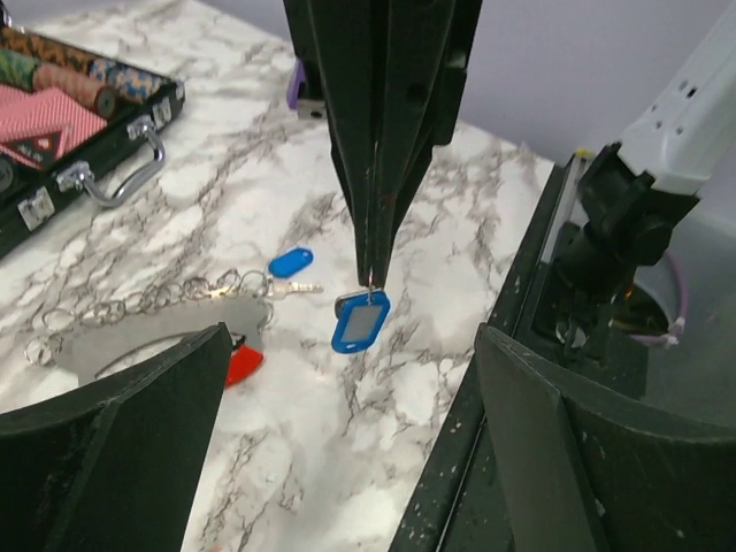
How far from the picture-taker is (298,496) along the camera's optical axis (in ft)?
0.942

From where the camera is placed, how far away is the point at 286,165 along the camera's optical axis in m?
0.518

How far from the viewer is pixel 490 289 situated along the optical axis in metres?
0.456

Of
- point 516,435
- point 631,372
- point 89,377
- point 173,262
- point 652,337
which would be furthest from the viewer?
point 652,337

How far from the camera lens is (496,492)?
1.048ft

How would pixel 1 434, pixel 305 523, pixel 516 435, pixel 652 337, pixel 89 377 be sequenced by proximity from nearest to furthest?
pixel 1 434
pixel 516 435
pixel 305 523
pixel 89 377
pixel 652 337

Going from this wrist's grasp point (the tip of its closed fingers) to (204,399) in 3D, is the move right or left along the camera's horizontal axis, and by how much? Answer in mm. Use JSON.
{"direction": "left", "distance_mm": 40}

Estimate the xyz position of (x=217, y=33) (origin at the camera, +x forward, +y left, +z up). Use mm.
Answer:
(707, 243, 392)

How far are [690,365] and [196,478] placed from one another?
1.597 ft

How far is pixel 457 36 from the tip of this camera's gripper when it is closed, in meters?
0.126

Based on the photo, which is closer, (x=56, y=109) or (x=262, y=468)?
(x=262, y=468)

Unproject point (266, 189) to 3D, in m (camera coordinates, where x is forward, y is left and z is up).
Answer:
(0.480, 0.112, 0.098)

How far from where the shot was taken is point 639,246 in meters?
0.386

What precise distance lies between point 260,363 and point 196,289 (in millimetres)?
89

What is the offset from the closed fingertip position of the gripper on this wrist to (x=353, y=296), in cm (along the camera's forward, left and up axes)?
(4.8, 0.1, 1.2)

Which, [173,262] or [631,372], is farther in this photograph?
[631,372]

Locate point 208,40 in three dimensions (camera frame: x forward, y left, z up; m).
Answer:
(0.684, 0.249, 0.369)

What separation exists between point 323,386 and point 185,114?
39.2cm

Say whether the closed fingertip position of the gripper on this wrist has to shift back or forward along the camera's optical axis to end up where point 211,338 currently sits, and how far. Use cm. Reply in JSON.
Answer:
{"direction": "back", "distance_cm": 1.8}

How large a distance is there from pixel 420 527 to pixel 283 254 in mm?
251

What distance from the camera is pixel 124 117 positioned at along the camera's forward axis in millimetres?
441

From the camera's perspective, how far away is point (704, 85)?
0.319 m

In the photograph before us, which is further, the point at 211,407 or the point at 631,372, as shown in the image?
the point at 631,372

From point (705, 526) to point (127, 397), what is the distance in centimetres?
9.4

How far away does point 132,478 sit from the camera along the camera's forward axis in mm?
89

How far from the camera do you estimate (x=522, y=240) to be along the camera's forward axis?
522mm

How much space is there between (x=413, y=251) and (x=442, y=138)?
24.5 cm
